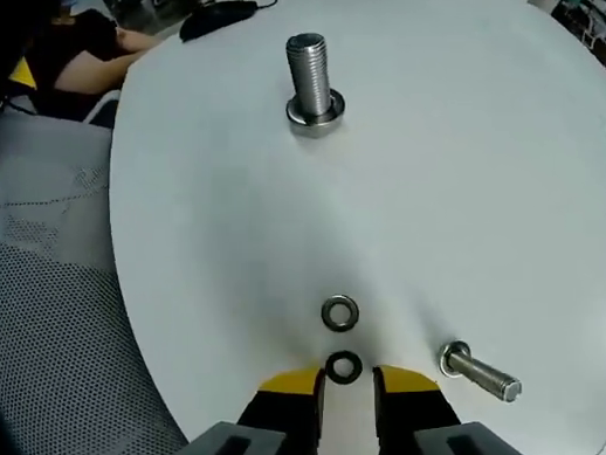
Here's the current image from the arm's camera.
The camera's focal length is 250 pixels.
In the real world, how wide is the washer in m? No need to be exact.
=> 0.02 m
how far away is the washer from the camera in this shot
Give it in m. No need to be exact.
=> 0.12 m
